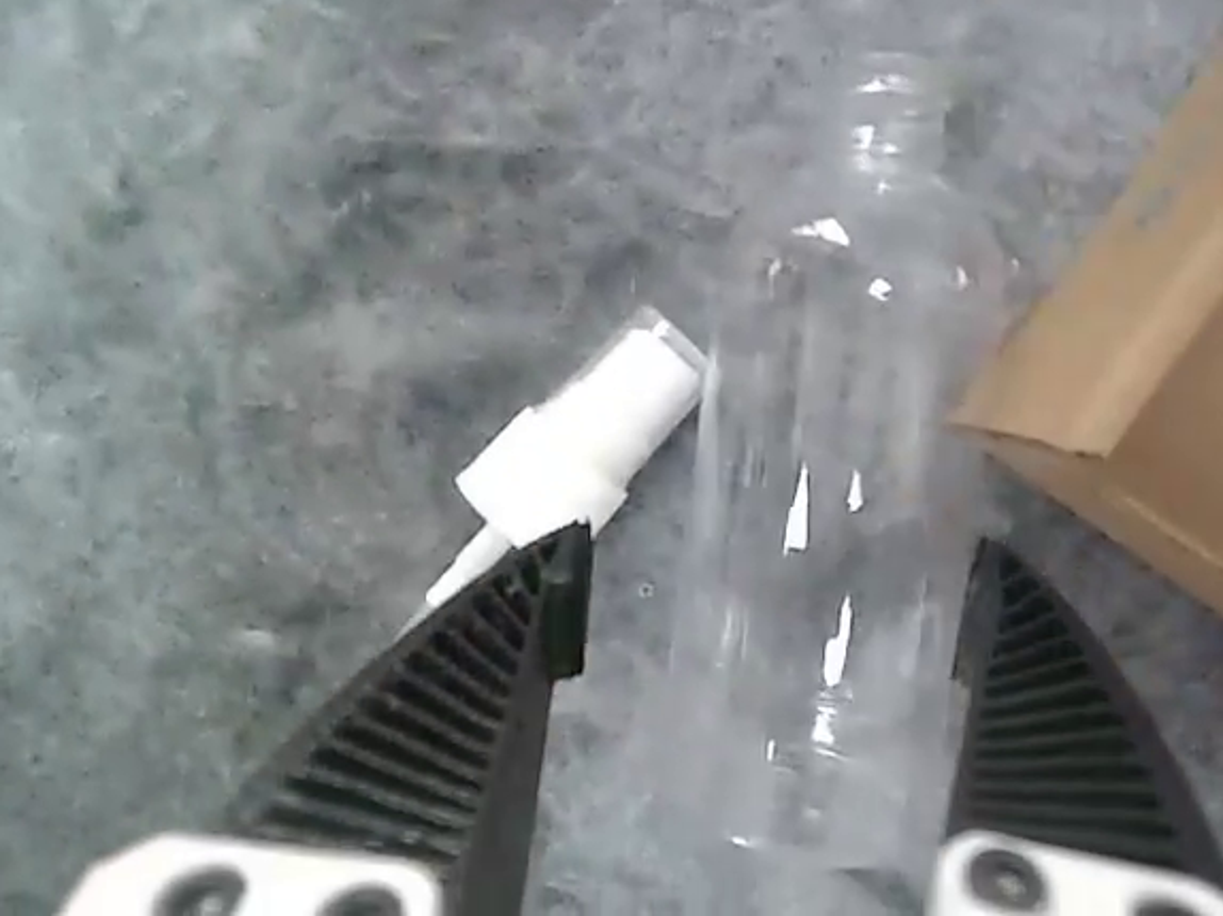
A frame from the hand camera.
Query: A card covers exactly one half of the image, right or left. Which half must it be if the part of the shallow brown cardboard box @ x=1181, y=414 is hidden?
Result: Right.
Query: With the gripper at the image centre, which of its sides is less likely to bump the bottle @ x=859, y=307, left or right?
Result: Left.
